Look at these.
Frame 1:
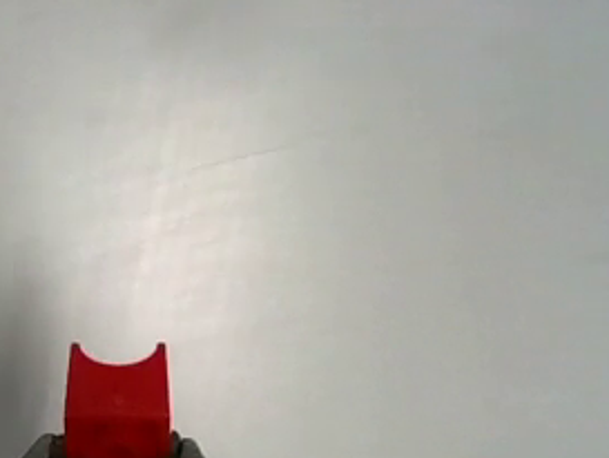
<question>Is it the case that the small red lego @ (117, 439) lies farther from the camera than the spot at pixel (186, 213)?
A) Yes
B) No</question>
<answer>B</answer>
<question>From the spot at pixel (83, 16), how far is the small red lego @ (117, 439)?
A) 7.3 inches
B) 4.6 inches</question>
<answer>B</answer>
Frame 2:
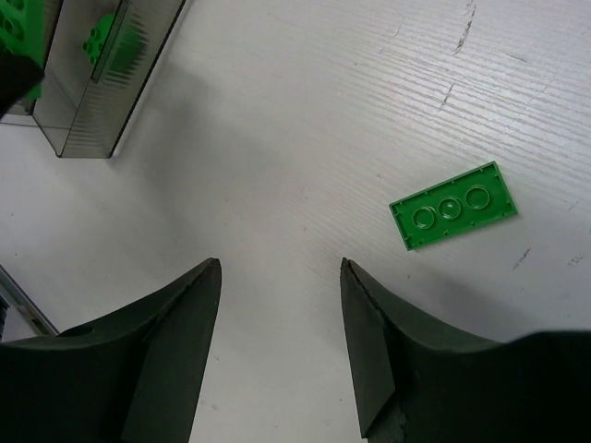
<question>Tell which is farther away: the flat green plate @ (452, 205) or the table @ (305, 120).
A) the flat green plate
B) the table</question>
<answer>B</answer>
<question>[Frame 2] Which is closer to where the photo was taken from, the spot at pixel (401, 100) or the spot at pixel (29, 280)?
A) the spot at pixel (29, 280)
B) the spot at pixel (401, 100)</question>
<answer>B</answer>
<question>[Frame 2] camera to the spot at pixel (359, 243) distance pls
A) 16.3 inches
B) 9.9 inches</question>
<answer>B</answer>
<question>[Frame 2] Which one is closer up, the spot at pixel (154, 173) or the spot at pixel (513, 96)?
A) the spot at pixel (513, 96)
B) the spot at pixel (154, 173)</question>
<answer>A</answer>
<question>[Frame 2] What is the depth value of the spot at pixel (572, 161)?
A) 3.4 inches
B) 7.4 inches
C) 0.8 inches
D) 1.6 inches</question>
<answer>B</answer>
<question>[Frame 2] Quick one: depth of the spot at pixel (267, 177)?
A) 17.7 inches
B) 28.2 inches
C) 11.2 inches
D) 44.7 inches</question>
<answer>C</answer>
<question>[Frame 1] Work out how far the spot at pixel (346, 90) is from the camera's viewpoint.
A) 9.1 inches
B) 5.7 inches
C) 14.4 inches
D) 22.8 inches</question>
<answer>A</answer>
